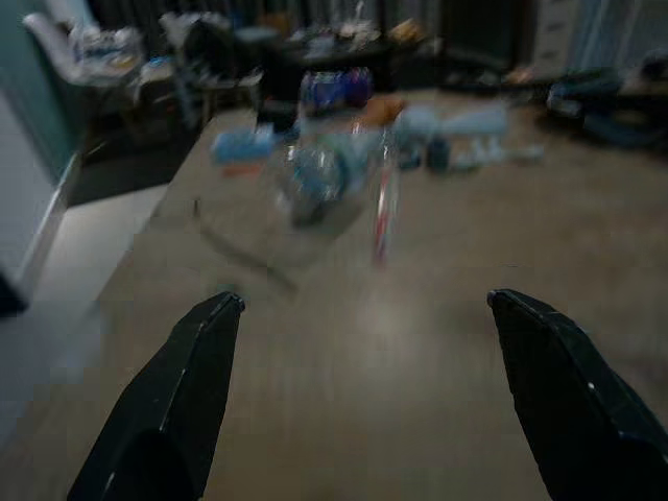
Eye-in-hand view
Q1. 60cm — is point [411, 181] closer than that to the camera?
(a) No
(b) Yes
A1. b

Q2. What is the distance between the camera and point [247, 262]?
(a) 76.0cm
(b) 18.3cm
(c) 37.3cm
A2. c

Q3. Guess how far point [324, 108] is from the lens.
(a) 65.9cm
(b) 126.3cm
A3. a

